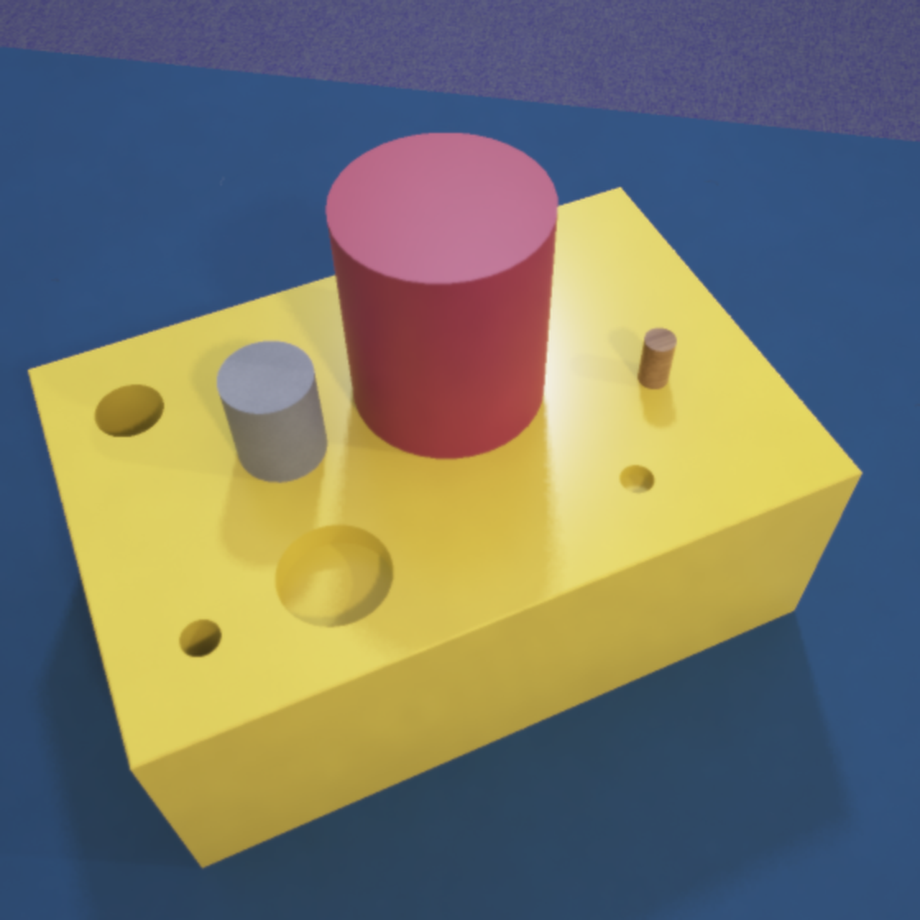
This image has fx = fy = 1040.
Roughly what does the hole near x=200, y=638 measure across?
1 centimeter
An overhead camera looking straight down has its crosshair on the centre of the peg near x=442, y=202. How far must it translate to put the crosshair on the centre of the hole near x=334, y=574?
7 centimeters
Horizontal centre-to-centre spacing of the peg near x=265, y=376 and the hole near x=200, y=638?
6 centimeters
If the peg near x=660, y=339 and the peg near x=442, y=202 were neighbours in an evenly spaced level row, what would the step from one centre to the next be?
6 centimeters
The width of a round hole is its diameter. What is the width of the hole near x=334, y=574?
3 centimeters
